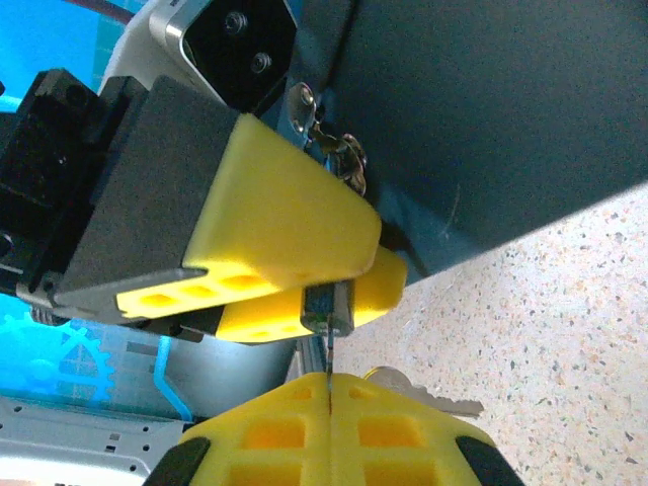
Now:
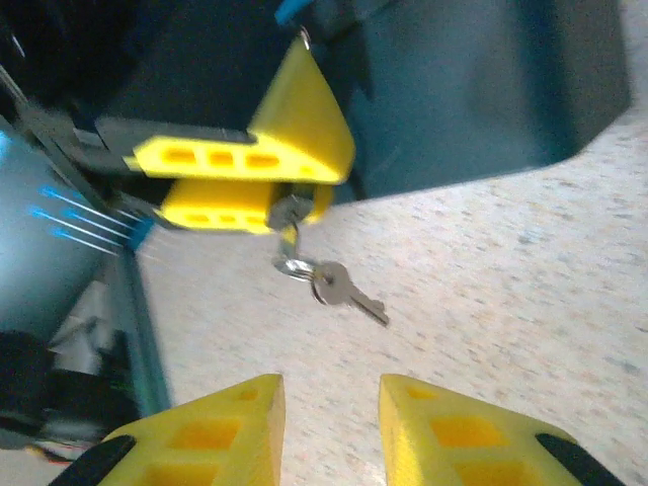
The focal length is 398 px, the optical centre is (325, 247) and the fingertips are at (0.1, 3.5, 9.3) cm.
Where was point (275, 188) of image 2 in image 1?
[304, 294]
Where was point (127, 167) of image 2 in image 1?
[127, 319]
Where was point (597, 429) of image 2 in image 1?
out of view
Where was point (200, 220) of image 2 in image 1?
[265, 335]
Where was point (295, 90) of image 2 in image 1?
[243, 186]
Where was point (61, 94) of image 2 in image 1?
[41, 273]
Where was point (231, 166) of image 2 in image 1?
[214, 293]
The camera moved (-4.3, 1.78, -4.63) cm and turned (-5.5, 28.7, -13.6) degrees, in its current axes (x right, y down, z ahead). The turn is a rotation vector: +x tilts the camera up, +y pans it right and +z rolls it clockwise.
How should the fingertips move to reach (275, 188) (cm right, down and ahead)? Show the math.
Same point in image 1: (304, 294)
Lens distortion: small
With the camera's turn undone = (304, 294) rotated by (5.5, -28.7, 13.6) degrees = (74, 226)
Shift in x = 74 - 275 = -201 px
Pixels from centre = 74 - 325 = -251 px
Depth = (focal length * move right - pixels from centre * move ahead) / shift = (398 * (-4.3) - (-251) * (-4.63)) / (-201) = (-1711.4 - 1162.13) / (-201) = -2873.53 / (-201) = 14.3 cm
Right of the camera = (x - centre x) * depth / focal length = (275 - 325) * 14.3 / 398 = -1.8 cm
Down from the camera = (y - centre y) * depth / focal length = (188 - 247) * 14.3 / 398 = -2.1 cm
From the fingertips = (right, down, depth) - fingertips = (-1.8, -2.1, 14.3) - (0.1, 3.5, 9.3) = (-1.9, -5.6, 5.0) cm
Would closing now pinch that exact spot? no
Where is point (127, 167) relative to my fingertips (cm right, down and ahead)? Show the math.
Same point in image 1: (127, 319)
Lens distortion: small
With the camera's turn undone = (127, 319) rotated by (5.5, -28.7, 13.6) degrees = (-257, 201)
Shift in x = -257 - 127 = -384 px
Pixels from centre = -257 - 325 = -582 px
Depth = (focal length * move right - pixels from centre * move ahead) / shift = (398 * (-4.3) - (-582) * (-4.63)) / (-384) = (-1711.4 - 2694.66) / (-384) = -4406.06 / (-384) = 11.5 cm
Right of the camera = (x - centre x) * depth / focal length = (127 - 325) * 11.5 / 398 = -5.7 cm
Down from the camera = (y - centre y) * depth / focal length = (167 - 247) * 11.5 / 398 = -2.3 cm
From the fingertips = (right, down, depth) - fingertips = (-5.7, -2.3, 11.5) - (0.1, 3.5, 9.3) = (-5.8, -5.8, 2.2) cm
Would closing now pinch that exact spot? no
